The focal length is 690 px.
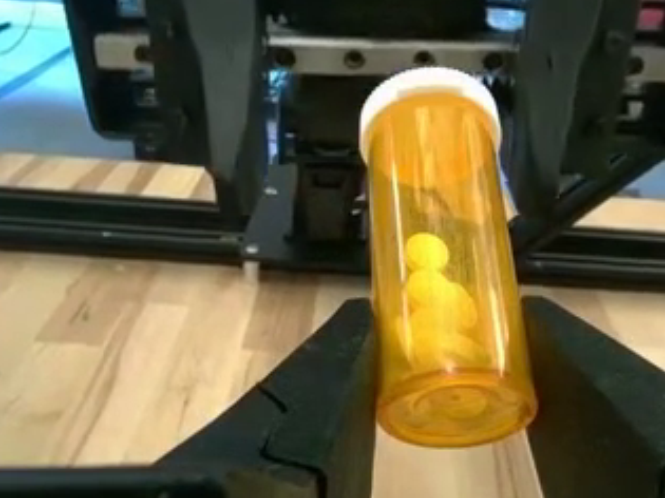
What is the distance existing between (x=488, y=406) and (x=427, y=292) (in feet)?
0.058

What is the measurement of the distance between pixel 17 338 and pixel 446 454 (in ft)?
0.917

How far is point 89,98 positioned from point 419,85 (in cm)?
12.4

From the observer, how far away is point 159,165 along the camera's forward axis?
0.698m

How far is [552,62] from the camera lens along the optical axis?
154mm

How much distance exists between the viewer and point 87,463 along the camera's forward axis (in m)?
0.368

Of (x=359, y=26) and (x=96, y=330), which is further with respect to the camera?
(x=96, y=330)

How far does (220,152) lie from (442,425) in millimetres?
69

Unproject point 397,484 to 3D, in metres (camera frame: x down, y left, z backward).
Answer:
(0.122, -0.035, -0.362)

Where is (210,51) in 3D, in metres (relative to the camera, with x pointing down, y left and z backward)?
(-0.046, 0.028, -0.159)

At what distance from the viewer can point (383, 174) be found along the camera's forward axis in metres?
0.114

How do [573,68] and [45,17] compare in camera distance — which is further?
[45,17]

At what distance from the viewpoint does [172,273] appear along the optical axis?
1.738ft

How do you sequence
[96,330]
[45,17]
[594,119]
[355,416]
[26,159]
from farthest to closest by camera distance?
1. [45,17]
2. [26,159]
3. [96,330]
4. [594,119]
5. [355,416]

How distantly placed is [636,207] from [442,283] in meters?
0.648

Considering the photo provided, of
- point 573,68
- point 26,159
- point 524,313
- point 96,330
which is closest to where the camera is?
point 524,313

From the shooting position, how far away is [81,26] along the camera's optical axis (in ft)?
0.631

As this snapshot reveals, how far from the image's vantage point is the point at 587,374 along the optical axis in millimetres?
76

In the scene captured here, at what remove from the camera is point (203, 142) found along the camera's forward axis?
0.191 meters

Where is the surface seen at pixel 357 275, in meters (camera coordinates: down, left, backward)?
(0.020, -0.021, -0.537)

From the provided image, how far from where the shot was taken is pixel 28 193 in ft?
1.956

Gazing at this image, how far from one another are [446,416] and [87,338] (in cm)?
40.3

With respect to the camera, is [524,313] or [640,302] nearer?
[524,313]
